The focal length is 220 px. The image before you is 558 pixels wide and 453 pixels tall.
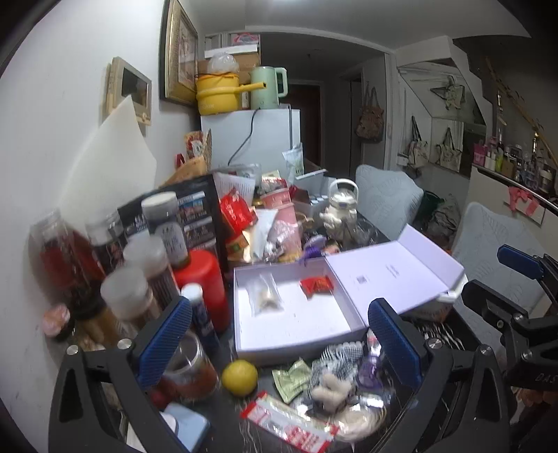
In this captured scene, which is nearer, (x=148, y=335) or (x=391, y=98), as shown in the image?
(x=148, y=335)

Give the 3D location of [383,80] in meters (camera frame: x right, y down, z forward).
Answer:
(1.062, -1.567, 1.540)

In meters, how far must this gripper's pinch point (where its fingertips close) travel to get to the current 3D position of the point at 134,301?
0.158

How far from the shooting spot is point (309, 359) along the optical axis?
1.098 ft

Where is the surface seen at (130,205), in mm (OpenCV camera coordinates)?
(-265, -54, 316)

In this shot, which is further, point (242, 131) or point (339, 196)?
point (242, 131)

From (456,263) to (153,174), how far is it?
79.6 centimetres

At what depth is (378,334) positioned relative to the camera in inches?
3.66

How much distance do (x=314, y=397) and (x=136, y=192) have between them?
21.27 inches

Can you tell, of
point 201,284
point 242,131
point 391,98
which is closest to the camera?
point 201,284

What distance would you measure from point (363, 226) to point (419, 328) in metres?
0.356

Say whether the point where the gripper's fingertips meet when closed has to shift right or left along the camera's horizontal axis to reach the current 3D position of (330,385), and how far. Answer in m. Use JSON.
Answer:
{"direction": "right", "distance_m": 0.072}

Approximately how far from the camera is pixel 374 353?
0.849 feet

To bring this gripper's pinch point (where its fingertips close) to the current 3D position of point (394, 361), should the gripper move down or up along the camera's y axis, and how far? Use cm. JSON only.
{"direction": "down", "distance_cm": 2.2}

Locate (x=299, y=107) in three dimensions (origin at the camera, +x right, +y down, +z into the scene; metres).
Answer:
(0.400, -2.334, 3.390)

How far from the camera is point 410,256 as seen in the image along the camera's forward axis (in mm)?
463

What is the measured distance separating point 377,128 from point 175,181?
2196 millimetres

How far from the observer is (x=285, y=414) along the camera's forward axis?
0.233 m

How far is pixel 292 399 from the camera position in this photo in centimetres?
26.5

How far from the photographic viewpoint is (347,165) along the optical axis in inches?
125.95

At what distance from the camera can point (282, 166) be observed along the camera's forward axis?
1.093 metres

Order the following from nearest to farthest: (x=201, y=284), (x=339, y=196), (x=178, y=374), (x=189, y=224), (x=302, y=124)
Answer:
(x=178, y=374) < (x=201, y=284) < (x=189, y=224) < (x=339, y=196) < (x=302, y=124)

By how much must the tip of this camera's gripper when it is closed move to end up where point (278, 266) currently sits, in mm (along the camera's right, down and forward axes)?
(3, 38, 366)

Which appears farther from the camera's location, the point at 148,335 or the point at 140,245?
the point at 140,245

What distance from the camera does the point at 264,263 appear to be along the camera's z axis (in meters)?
0.506

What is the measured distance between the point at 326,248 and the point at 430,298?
31.4 cm

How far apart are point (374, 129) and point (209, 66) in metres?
1.849
